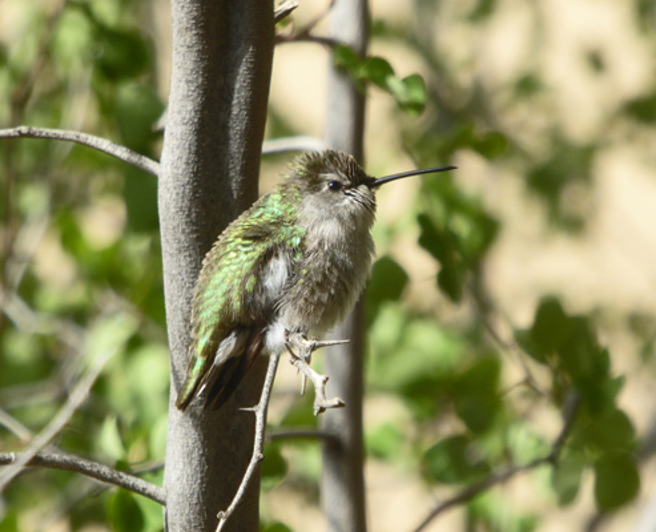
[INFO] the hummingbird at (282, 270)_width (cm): 3.1
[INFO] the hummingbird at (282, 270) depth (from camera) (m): 0.267
